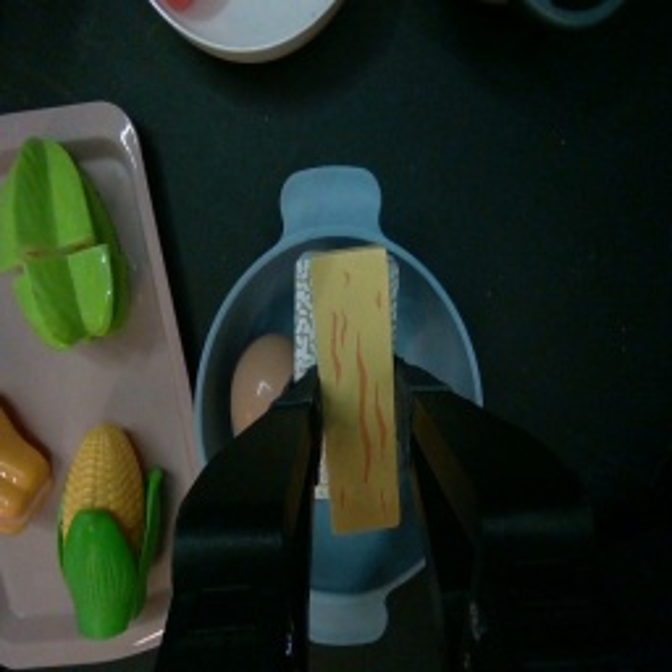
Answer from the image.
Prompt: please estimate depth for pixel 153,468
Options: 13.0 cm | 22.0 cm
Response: 22.0 cm

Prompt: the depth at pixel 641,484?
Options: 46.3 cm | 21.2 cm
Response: 21.2 cm

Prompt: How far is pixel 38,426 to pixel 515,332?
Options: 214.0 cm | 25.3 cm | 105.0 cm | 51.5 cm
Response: 25.3 cm

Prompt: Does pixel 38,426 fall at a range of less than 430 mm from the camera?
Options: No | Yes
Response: Yes

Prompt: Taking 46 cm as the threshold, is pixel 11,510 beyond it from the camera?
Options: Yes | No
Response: No

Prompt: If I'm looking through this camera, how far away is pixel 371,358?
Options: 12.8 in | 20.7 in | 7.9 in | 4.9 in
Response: 4.9 in

